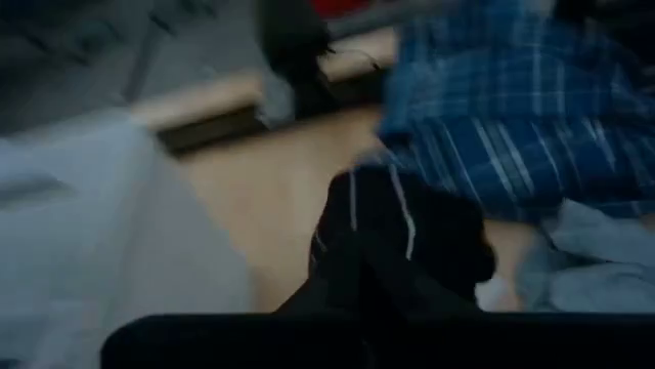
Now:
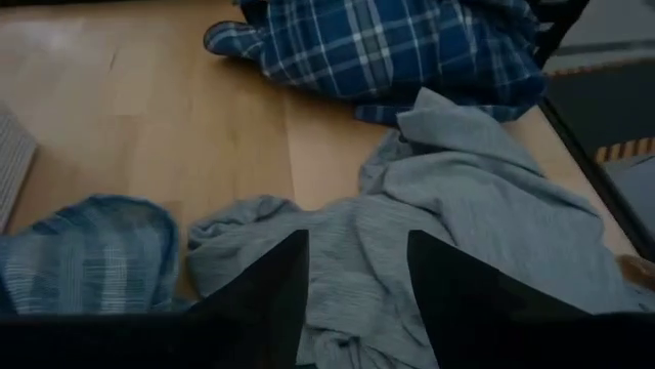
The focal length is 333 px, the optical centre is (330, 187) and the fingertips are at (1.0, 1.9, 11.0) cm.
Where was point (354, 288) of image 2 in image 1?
out of view
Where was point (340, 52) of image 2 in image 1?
[483, 177]
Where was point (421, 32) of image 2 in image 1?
[555, 151]
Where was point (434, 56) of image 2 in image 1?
[572, 169]
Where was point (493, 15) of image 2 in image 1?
[628, 119]
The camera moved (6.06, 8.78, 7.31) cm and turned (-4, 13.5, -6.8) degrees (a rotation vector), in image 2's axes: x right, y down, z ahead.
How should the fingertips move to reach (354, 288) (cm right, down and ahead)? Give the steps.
In image 1: out of view, so can't triangulate
Estimated depth ≈ 18.8 cm
Right of the camera = (x - centre x) × depth / focal length = (354 - 330) × 18.8 / 333 = 1.4 cm
Down from the camera = (y - centre y) × depth / focal length = (288 - 187) × 18.8 / 333 = 5.7 cm
From the fingertips = (right, down, depth) - fingertips = (1.4, 5.7, 18.8) - (1.0, 1.9, 11.0) = (0.4, 3.8, 7.8) cm
If I closed now, would that point be between the fingertips? no
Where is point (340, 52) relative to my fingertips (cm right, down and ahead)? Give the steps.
In image 1: (483, 177)
Lens distortion: small
Corrected for the turn = (483, 177) rotated by (4, -13.5, 6.8) degrees = (398, 168)
Shift in y = 168 - 52 = 116 px
Pixels from centre = 168 - 187 = -19 px
Depth = (focal length × move down - pixels from centre × move ahead) / shift = (333 × 8.78 - (-19) × 7.31) / 116 = (2923.74 - (-138.89)) / 116 = 3062.63 / 116 = 26.4 cm
Right of the camera = (x - centre x) × depth / focal length = (340 - 330) × 26.4 / 333 = 0.8 cm
Down from the camera = (y - centre y) × depth / focal length = (52 - 187) × 26.4 / 333 = -10.7 cm
From the fingertips = (right, down, depth) - fingertips = (0.8, -10.7, 26.4) - (1.0, 1.9, 11.0) = (-0.2, -12.6, 15.4) cm
If I closed now, would that point be between the fingertips? no
